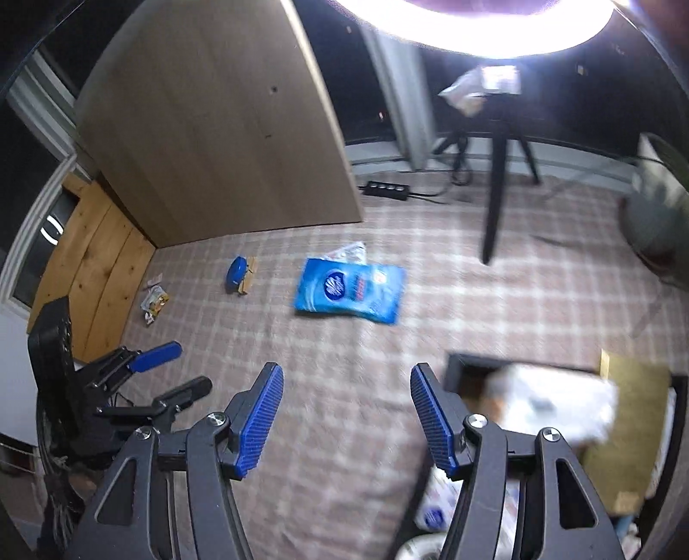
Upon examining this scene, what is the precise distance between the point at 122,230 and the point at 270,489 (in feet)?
2.175

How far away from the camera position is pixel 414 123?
301 millimetres

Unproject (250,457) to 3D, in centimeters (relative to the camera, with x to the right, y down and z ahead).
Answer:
(-3.0, 5.1, 6.9)

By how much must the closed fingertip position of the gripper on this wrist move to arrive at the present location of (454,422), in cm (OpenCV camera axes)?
(3.4, 0.4, -5.6)

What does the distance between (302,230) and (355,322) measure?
0.175m

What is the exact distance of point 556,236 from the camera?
0.250 metres

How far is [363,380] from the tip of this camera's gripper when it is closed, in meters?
0.147

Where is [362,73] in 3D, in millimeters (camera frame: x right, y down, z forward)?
(22, -297, 260)

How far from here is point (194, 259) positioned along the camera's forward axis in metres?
0.466

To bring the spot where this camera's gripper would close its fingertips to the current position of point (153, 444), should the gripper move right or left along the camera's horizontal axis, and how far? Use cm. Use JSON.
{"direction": "left", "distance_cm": 6.0}

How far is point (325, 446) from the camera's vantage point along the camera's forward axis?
0.810 ft

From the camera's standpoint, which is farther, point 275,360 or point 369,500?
point 275,360

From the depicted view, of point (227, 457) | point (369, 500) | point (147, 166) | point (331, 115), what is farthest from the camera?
point (147, 166)

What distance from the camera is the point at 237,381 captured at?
0.315 metres

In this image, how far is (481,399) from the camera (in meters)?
0.199

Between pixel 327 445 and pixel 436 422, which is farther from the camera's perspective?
pixel 327 445

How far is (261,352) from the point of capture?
1.056ft

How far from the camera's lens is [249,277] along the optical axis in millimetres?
380

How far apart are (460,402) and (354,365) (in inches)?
7.78

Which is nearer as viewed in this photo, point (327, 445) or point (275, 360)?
point (327, 445)

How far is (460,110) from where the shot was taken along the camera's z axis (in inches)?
8.09

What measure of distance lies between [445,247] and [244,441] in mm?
294

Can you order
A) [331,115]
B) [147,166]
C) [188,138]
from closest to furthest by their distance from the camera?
[331,115]
[188,138]
[147,166]

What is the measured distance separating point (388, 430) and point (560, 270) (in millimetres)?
265

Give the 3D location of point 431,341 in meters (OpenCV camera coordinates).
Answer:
(0.087, 0.046, 0.259)

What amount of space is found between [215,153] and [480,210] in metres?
0.373

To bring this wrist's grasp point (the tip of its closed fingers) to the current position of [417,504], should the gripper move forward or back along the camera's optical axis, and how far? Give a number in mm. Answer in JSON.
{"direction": "forward", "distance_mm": 26}
